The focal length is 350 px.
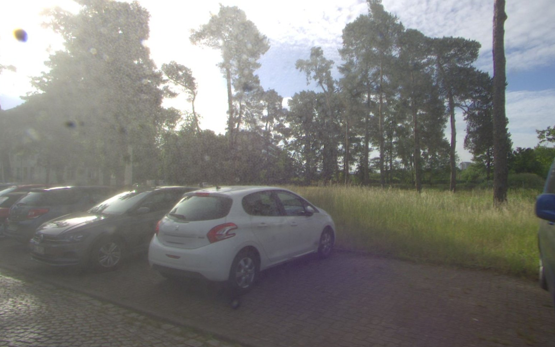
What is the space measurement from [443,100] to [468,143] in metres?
6.76

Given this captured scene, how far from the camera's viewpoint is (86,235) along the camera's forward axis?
609 centimetres

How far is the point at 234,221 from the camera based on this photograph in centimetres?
502

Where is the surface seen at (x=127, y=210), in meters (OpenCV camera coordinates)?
(-2.83, 0.67, 6.79)

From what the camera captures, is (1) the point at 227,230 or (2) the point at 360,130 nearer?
(1) the point at 227,230

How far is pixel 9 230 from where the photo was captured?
27.5 feet

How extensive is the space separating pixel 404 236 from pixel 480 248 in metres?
1.58

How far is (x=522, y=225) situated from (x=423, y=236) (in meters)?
2.07

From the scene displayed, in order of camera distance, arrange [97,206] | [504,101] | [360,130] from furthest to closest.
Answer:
1. [360,130]
2. [504,101]
3. [97,206]

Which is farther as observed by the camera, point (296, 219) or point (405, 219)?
point (405, 219)

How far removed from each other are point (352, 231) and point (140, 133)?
31.0 metres

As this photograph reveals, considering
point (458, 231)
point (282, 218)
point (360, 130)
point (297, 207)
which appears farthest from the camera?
point (360, 130)

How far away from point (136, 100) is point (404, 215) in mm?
17298

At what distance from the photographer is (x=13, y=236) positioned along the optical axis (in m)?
8.28

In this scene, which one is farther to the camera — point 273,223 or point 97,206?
point 97,206

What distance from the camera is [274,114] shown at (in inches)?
2385

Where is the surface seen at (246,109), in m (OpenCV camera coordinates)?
(-5.55, -10.95, 63.25)

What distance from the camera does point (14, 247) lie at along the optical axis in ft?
29.2

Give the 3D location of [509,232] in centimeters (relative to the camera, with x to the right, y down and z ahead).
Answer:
(505, 124, 752)

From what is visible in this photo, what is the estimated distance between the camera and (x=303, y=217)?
645cm

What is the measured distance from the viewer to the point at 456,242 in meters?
7.09

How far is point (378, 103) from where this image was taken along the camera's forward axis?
4463cm

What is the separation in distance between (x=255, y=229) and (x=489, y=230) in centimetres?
578
